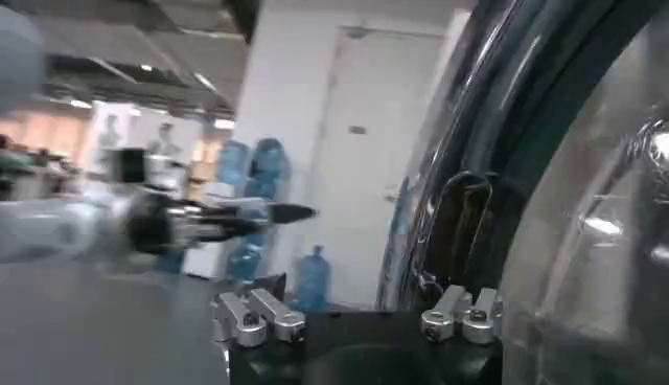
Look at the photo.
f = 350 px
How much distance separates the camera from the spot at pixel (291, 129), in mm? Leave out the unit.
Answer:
3547
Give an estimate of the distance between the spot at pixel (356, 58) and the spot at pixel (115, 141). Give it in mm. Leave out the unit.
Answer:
2540
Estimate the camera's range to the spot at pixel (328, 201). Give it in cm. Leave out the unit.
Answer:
349.0
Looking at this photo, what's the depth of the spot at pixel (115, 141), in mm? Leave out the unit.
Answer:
3330
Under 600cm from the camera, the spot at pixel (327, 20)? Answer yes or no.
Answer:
Yes.
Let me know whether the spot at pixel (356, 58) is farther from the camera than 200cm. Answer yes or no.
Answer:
Yes.
